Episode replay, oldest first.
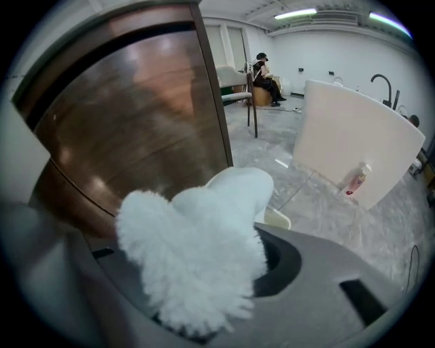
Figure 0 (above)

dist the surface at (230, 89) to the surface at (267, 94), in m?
1.30
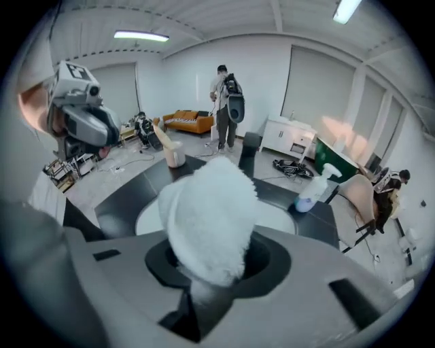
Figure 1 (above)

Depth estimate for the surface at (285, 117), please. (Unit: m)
2.64
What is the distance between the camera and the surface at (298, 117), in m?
2.43
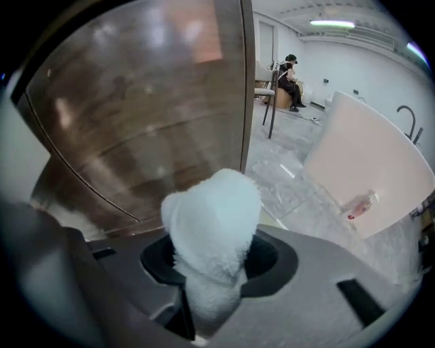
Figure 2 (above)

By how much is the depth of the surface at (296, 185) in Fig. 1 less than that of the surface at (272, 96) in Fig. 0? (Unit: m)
0.40
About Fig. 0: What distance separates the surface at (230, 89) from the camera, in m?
2.83
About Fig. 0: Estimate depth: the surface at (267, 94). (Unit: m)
2.10
